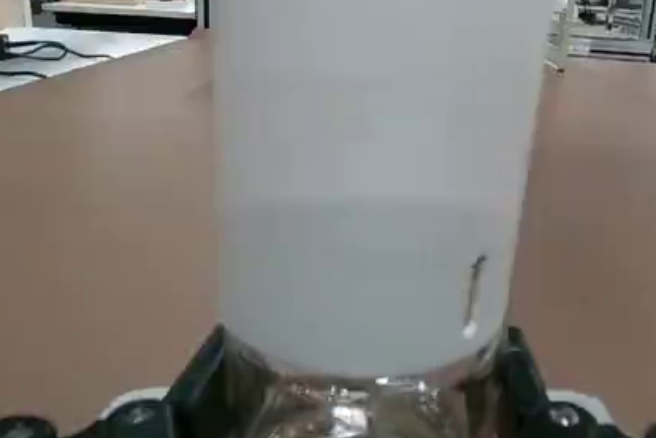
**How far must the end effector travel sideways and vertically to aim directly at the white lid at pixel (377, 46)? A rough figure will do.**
Right 0.00 metres, up 0.07 metres

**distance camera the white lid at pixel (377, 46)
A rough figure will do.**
About 0.10 metres

